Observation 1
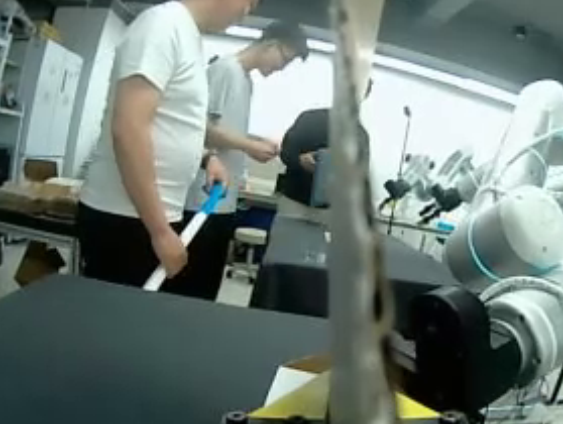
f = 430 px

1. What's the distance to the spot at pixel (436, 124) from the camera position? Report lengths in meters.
About 4.77 metres
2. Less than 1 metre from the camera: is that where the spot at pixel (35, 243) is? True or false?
False
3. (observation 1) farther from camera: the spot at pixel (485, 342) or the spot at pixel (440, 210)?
The spot at pixel (440, 210)
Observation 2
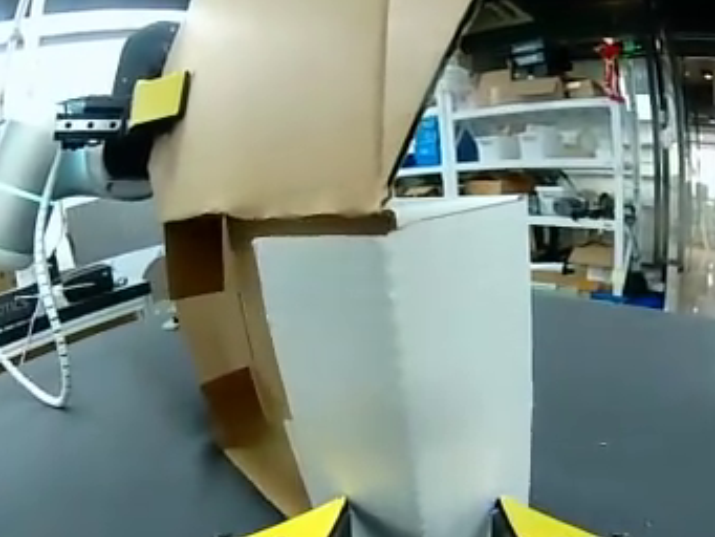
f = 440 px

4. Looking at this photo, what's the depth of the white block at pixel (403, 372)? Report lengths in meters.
About 0.08 metres
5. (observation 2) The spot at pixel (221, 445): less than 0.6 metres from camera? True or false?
True
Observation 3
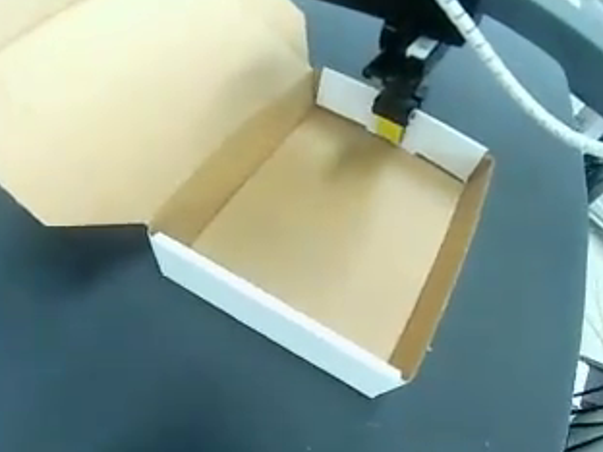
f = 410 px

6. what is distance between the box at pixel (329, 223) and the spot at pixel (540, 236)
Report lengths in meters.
About 0.19 metres
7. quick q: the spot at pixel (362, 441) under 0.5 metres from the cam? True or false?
True
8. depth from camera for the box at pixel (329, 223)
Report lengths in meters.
About 0.27 metres
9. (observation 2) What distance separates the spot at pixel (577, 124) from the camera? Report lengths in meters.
About 2.42 metres
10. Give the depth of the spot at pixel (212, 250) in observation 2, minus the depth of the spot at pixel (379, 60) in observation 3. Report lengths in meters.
0.03 metres
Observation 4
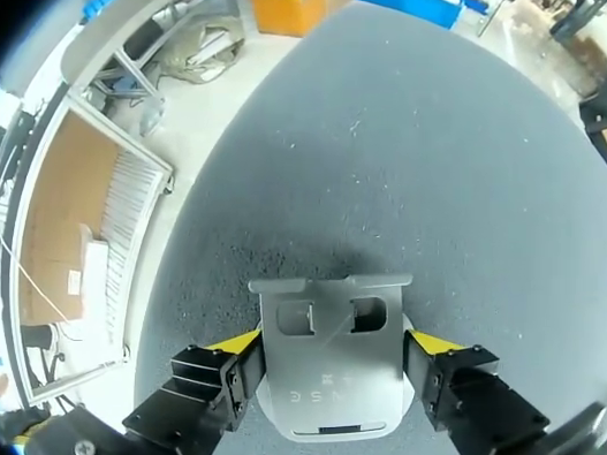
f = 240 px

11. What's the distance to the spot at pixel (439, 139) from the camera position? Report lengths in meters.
About 0.13 metres
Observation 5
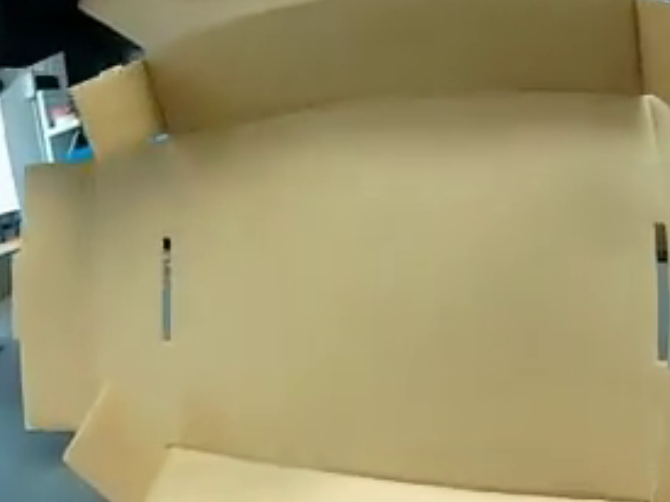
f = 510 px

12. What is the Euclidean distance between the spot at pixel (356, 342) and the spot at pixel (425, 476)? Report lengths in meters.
About 0.05 metres
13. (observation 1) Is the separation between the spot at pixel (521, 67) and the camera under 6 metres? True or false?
True
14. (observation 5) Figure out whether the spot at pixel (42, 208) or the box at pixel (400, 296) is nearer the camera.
The box at pixel (400, 296)
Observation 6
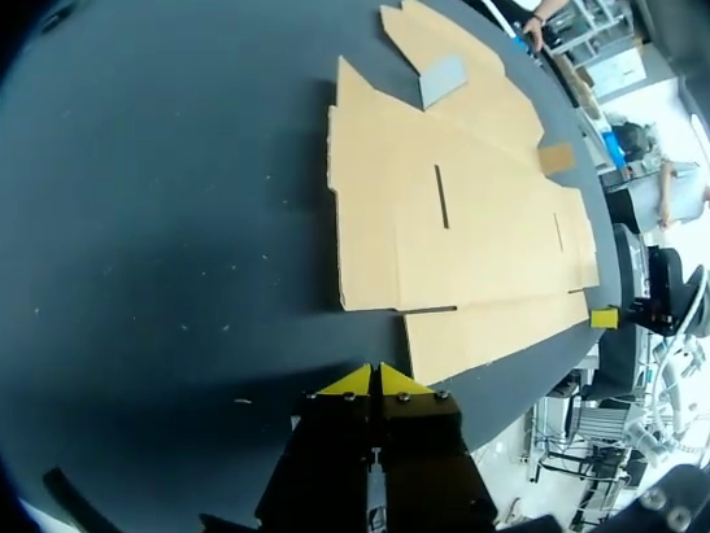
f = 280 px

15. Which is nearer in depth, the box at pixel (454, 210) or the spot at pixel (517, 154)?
The box at pixel (454, 210)
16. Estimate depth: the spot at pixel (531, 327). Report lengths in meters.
About 0.19 metres
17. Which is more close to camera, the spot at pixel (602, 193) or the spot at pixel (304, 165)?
The spot at pixel (304, 165)
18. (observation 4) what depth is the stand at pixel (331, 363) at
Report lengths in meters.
About 0.09 metres
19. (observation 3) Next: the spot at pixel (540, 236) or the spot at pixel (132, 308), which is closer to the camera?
The spot at pixel (132, 308)
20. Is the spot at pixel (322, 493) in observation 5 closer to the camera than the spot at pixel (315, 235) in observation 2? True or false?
False
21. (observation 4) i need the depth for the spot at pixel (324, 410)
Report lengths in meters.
About 0.08 metres
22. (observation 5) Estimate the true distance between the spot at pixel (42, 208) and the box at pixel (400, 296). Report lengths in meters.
About 0.18 metres
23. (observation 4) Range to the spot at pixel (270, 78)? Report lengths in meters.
About 0.14 metres
